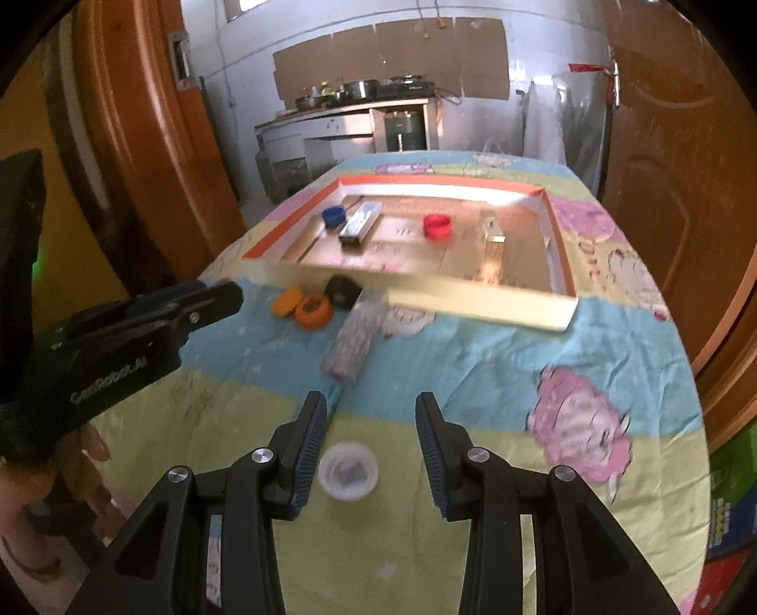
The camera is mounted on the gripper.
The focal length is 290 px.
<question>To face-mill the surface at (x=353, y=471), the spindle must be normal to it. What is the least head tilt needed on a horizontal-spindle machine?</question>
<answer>~89°</answer>
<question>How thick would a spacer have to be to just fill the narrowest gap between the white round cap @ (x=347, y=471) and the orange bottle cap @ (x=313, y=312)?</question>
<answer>~10 centimetres</answer>
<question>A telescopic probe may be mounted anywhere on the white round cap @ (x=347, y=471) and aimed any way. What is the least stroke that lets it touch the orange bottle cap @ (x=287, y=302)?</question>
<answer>~12 centimetres</answer>
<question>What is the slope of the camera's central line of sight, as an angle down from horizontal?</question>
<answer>~42°</answer>
